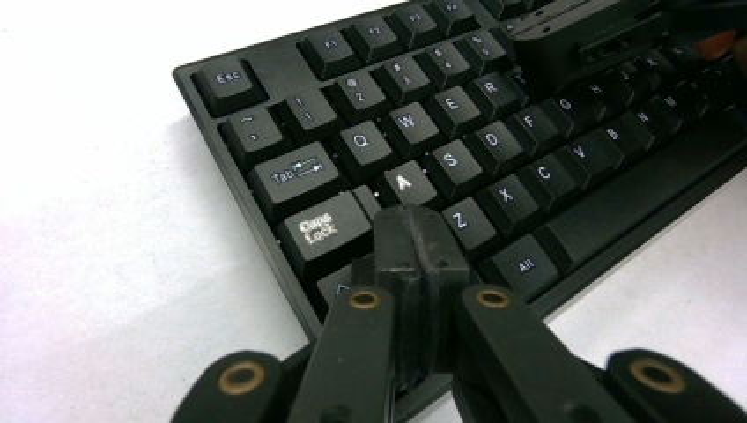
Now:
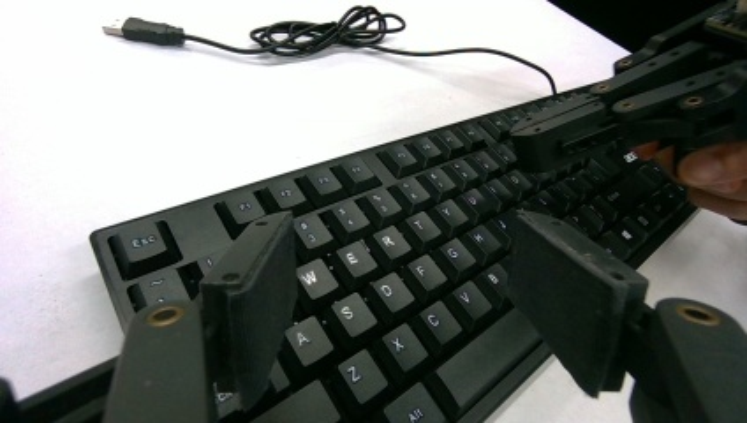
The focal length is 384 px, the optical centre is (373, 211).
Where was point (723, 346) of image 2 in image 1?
on the gripper
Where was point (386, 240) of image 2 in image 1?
[490, 86]
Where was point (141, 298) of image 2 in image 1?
[234, 136]
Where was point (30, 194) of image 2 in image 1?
[106, 38]
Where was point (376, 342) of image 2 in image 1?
[481, 192]
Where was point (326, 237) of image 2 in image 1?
[422, 80]
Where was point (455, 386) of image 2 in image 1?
[569, 241]
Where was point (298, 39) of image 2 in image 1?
out of view
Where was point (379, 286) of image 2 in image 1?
[483, 134]
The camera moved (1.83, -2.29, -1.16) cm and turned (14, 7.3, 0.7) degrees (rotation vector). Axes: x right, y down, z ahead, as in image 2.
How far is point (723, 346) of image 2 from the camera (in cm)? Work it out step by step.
Match in image 1: it moves with the camera, so can't triangulate
Depth by eye ~ 5.6 cm
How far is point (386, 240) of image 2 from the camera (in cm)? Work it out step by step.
Match in image 1: (490, 86)
Lens distortion: small
With the camera's turn undone = (490, 86) rotated by (-14, -7.3, -0.7) degrees = (433, 185)
Disparity in y = 185 - 240 = -55 px
Pixels from centre = 185 - 211 = -26 px
Depth = (focal length * move down - pixels from centre * move ahead) / disparity = (384 * (-2.29) - (-26) * (-1.16)) / (-55) = (-879.36 - 30.16) / (-55) = -909.52 / (-55) = 16.5 cm
